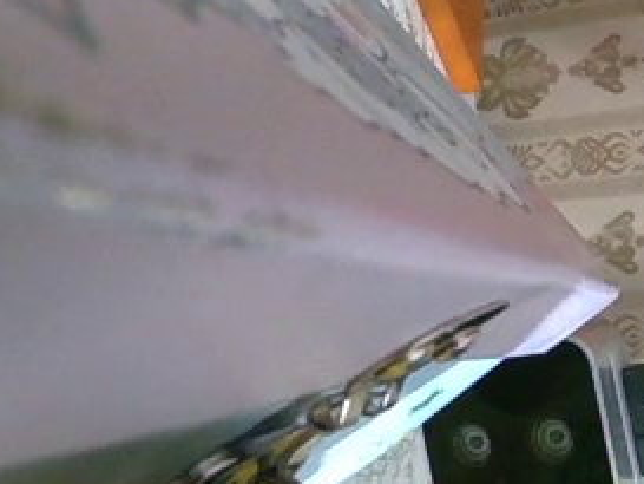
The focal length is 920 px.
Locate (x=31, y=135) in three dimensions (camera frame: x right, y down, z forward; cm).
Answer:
(-1.5, -0.6, 4.8)

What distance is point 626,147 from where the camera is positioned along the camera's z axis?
718 mm

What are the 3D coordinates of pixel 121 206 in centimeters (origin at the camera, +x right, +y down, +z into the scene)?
(-1.2, -0.2, 5.3)

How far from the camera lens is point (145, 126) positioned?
0.056m

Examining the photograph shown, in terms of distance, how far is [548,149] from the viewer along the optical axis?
741 mm

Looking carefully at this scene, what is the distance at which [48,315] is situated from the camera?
0.175 ft

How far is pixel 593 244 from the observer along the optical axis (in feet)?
2.356

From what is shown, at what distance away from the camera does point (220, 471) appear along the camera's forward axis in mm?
87

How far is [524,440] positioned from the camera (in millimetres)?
191

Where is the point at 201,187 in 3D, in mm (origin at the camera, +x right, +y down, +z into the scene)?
(-8, -3, 58)

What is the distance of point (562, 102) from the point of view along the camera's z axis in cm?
74.3

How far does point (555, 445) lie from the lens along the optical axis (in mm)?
188
